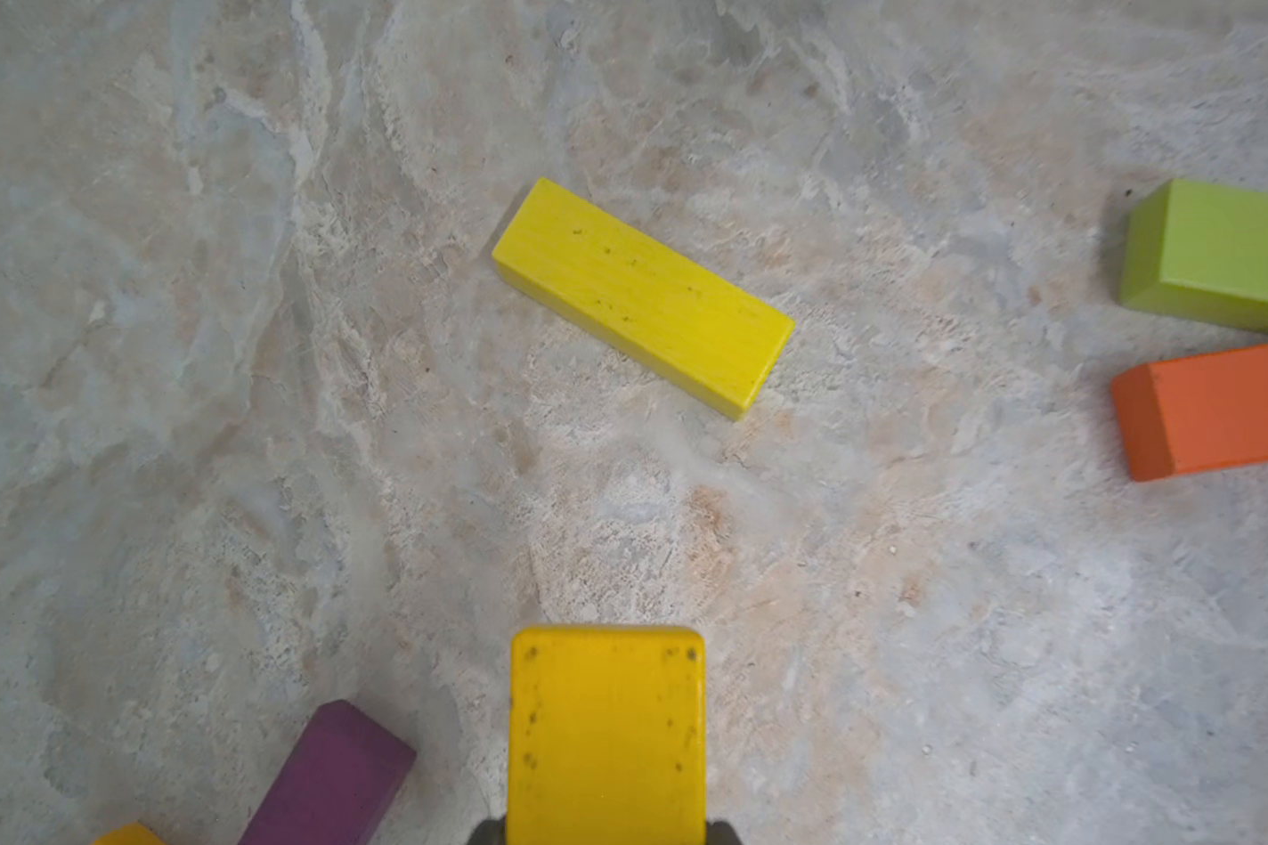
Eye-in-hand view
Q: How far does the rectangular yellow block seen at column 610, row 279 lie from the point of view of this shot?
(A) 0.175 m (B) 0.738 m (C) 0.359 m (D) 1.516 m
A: A
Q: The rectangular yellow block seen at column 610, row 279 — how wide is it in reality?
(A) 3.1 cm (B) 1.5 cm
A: A
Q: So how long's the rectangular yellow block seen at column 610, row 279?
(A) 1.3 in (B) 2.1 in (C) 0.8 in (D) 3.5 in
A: D
